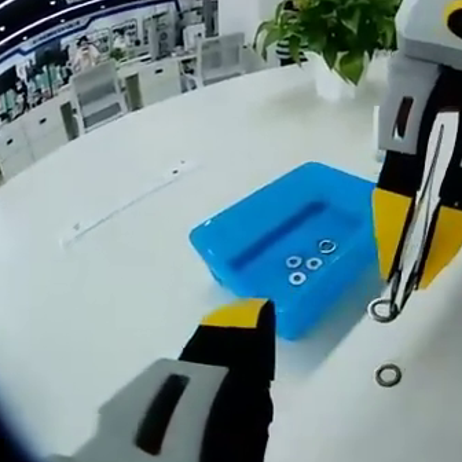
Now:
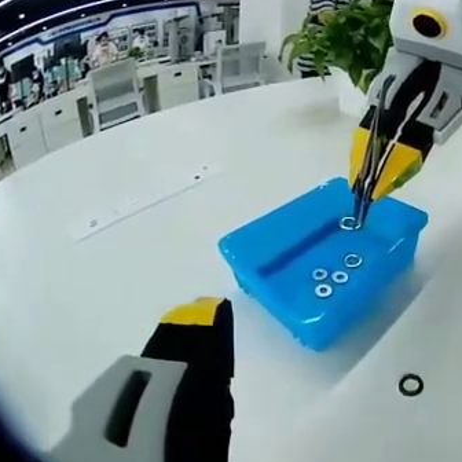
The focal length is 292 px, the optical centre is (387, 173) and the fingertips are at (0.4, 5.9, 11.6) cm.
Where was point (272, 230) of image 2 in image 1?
[245, 219]
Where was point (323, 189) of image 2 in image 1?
[296, 173]
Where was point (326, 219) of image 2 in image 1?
[300, 205]
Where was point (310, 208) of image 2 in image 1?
[283, 194]
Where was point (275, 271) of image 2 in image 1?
[248, 261]
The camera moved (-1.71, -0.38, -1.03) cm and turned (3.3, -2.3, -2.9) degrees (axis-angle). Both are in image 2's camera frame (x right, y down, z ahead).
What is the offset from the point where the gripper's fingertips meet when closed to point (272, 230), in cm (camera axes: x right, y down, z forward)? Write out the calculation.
In image 1: (245, 219)
Lens distortion: too large to triangulate
Estimated depth ≈ 26.6 cm
Right of the camera ≈ -11.2 cm
Down from the camera ≈ 5.5 cm
Offset = (right, down, depth) - fingertips = (-11.2, 5.5, 26.6) - (0.4, 5.9, 11.6) = (-11.6, -0.4, 15.0) cm
Is that point where the fingertips would close? no
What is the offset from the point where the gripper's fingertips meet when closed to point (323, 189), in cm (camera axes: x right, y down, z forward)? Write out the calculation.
In image 1: (296, 173)
Lens distortion: too large to triangulate
Estimated depth ≈ 31.8 cm
Right of the camera = (x - centre x) * depth / focal length = (323 - 387) * 31.8 / 292 = -7.0 cm
Down from the camera = (y - centre y) * depth / focal length = (189 - 173) * 31.8 / 292 = 1.7 cm
Offset = (right, down, depth) - fingertips = (-7.0, 1.7, 31.8) - (0.4, 5.9, 11.6) = (-7.4, -4.2, 20.2) cm
Is that point where the fingertips would close? no
